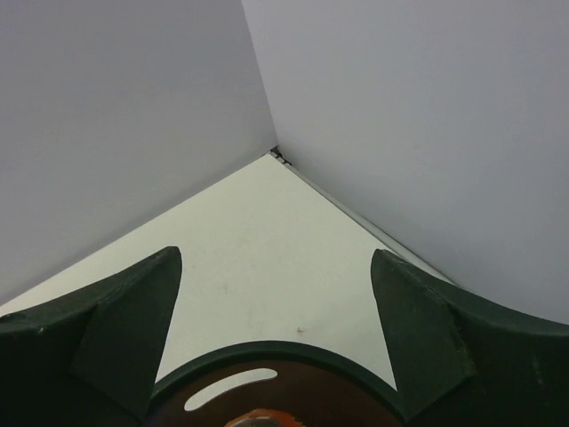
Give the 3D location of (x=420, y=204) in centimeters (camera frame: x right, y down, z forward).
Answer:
(19.2, -1.1, 48.7)

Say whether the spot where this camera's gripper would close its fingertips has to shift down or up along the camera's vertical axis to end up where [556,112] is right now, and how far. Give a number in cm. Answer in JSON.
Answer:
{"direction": "up", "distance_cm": 10.0}

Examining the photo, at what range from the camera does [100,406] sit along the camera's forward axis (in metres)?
0.09

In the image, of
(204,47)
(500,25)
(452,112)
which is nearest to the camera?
(500,25)

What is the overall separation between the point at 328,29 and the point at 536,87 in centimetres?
26.1

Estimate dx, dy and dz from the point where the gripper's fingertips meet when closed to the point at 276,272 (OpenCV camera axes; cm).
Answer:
(-0.7, 7.3, 38.6)

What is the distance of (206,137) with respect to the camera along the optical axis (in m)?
0.67

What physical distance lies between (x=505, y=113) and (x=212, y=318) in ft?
1.42

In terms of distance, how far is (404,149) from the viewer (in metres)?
0.46

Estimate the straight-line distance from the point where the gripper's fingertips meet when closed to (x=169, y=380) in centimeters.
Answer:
10.9

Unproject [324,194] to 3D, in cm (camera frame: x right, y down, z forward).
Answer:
(7.7, -3.3, 65.4)

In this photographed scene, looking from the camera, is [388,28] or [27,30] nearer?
[388,28]

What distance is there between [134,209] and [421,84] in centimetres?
54.3

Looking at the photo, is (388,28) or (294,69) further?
(294,69)

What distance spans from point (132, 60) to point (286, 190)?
332 mm

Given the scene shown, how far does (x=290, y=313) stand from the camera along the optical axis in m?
0.48

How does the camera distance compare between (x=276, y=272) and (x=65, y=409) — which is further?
(x=276, y=272)

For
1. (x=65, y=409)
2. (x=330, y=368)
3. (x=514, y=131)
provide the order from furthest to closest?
(x=514, y=131) > (x=330, y=368) > (x=65, y=409)

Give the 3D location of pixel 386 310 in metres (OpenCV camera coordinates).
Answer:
(0.038, 0.037, 0.130)

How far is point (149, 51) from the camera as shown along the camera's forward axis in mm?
540

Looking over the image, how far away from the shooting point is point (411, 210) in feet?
1.68

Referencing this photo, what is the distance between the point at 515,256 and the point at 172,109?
1.822ft

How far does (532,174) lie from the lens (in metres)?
0.33

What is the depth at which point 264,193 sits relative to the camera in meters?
0.67

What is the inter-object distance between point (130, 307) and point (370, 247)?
1.529 feet

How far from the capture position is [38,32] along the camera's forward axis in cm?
45.7

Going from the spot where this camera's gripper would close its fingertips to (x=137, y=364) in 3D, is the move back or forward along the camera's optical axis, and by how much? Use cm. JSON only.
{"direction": "back", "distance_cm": 4.3}
